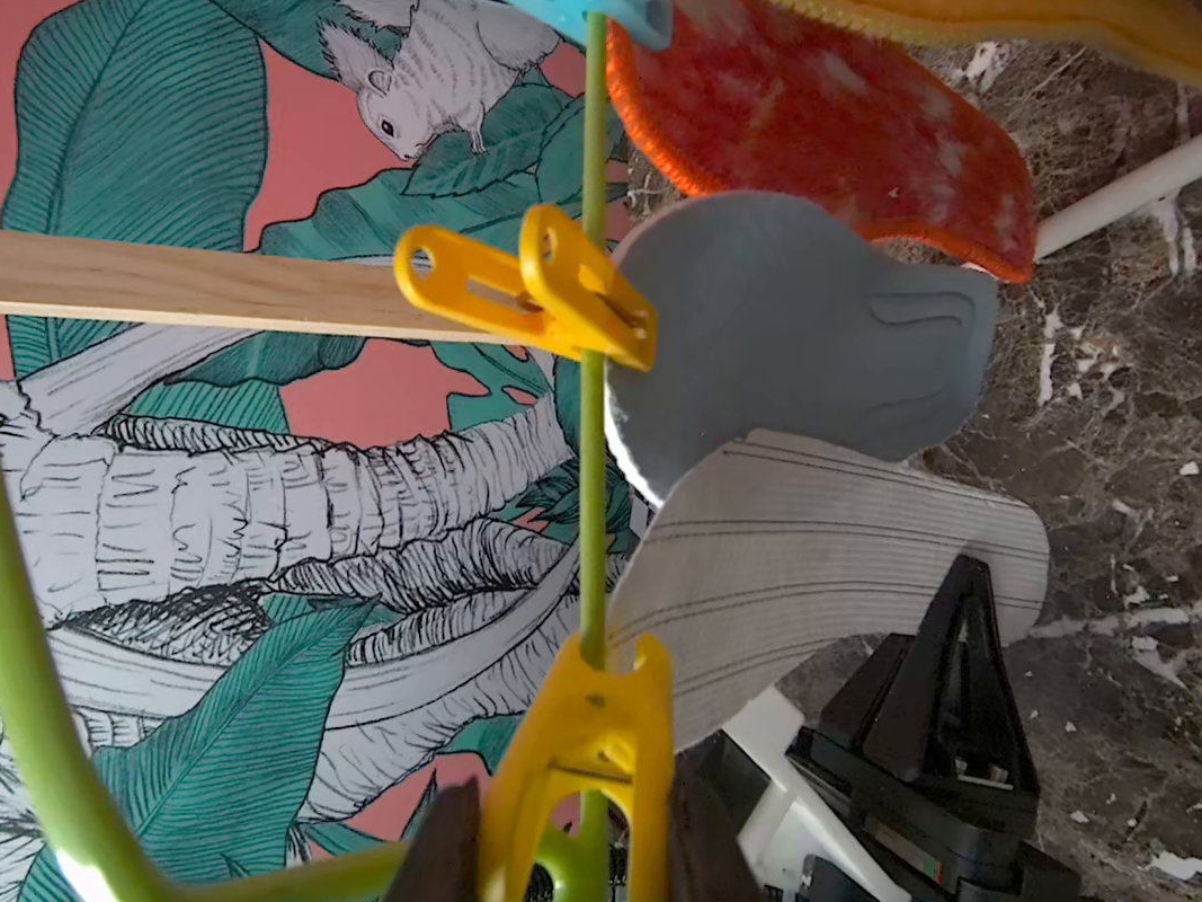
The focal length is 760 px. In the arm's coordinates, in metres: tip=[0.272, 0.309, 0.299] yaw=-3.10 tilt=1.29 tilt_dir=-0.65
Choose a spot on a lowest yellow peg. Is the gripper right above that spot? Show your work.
Lowest yellow peg: at (591, 765)
Going straight down, the gripper lands at: (566, 815)
Error right in the image ≈ -0.009 m (measured parallel to the ground, though from here the point appears right of the landing spot)
Error up in the image ≈ 0.003 m
Image right, in the arm's axes = (cos(yaw), sin(yaw)) = (cos(-3.10), sin(-3.10)) = (-0.999, -0.042)
Image up, in the arm's axes = (-sin(yaw), cos(yaw)) = (0.042, -0.999)
Move = error right × image right + error up × image up = -0.009 × (-0.999, -0.042) + 0.003 × (0.042, -0.999) = (0.009, -0.003) m
Target = tip + move = (0.272, 0.309) + (0.009, -0.003) = (0.281, 0.306) m
Distance to move = √(0.009² + (-0.003)²) = 0.009 m
Lined up (within 0.02 m)? 0.009 < 0.02, so yes
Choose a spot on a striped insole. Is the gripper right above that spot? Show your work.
Striped insole: at (802, 554)
Going straight down, the gripper lands at: (566, 815)
Error right in the image ≈ -0.081 m (measured parallel to the ground, though from here the point appears right of the landing spot)
Error up in the image ≈ 0.030 m
Image right, in the arm's axes = (cos(yaw), sin(yaw)) = (cos(-3.10), sin(-3.10)) = (-0.999, -0.042)
Image up, in the arm's axes = (-sin(yaw), cos(yaw)) = (0.042, -0.999)
Move = error right × image right + error up × image up = -0.081 × (-0.999, -0.042) + 0.030 × (0.042, -0.999) = (0.082, -0.027) m
Target = tip + move = (0.272, 0.309) + (0.082, -0.027) = (0.354, 0.282) m
Distance to move = √(0.082² + (-0.027)²) = 0.086 m
Lined up (within 0.02 m)? 0.086 ≥ 0.02, so no
